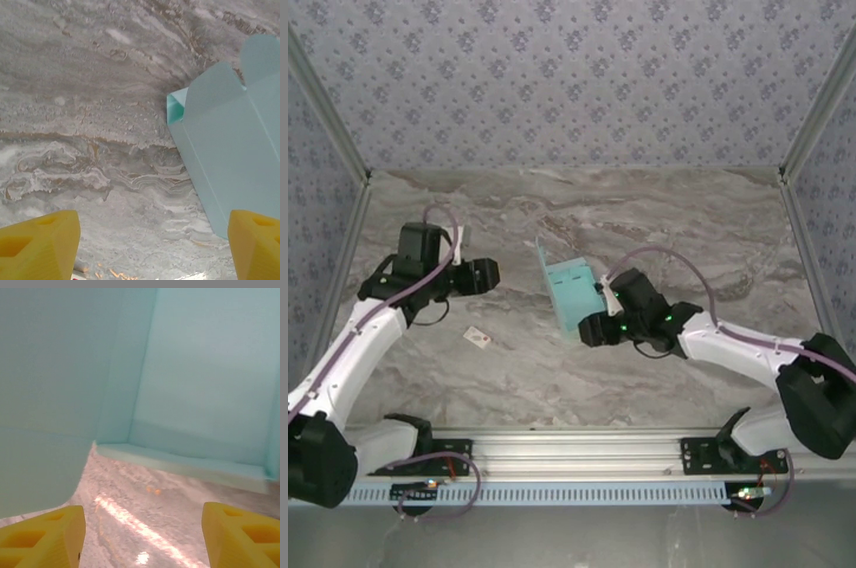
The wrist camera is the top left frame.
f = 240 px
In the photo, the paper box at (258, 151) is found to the right of the gripper.
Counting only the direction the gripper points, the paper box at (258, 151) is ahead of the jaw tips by 99 millimeters.
